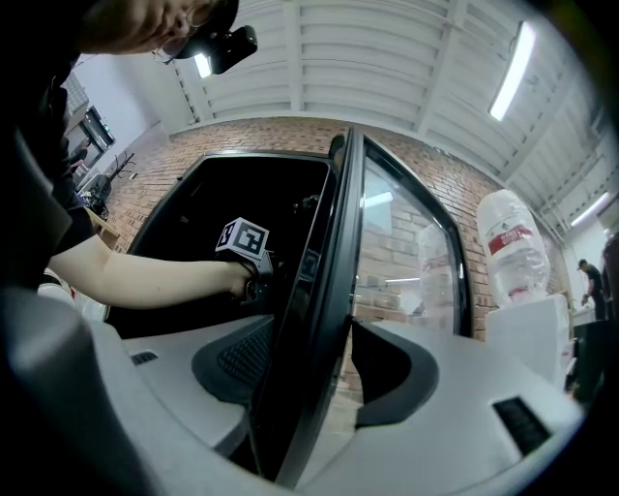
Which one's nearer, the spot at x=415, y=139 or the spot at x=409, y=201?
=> The spot at x=409, y=201.
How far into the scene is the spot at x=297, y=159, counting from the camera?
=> Roughly 10.1 in.
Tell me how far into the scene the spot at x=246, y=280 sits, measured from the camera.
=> Roughly 10.6 in.
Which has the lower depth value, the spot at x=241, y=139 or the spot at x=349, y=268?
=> The spot at x=349, y=268.
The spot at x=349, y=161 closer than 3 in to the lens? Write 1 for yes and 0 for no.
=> 0
